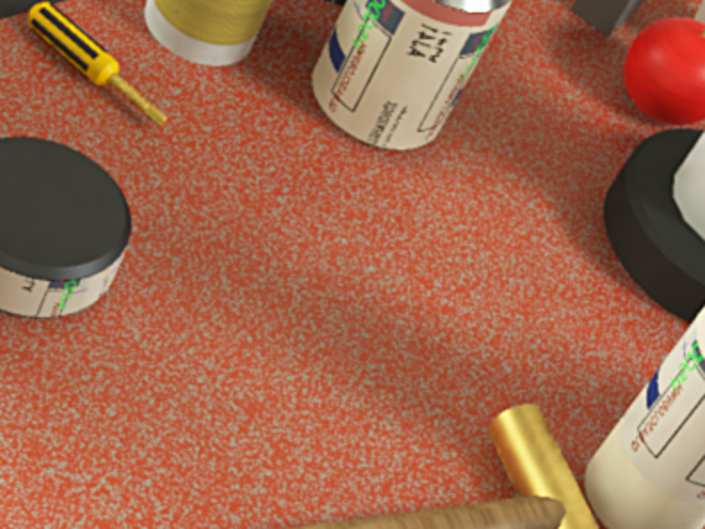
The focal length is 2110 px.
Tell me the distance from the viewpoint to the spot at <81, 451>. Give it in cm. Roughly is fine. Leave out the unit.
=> 90
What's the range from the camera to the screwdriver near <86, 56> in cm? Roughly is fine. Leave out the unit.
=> 104
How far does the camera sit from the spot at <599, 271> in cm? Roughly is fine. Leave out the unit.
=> 110
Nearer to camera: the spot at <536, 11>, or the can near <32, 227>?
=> can near <32, 227>
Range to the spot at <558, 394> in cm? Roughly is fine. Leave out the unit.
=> 103
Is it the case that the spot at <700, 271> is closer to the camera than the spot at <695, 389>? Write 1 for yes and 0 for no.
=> 0
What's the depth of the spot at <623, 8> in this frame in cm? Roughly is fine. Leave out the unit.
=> 121
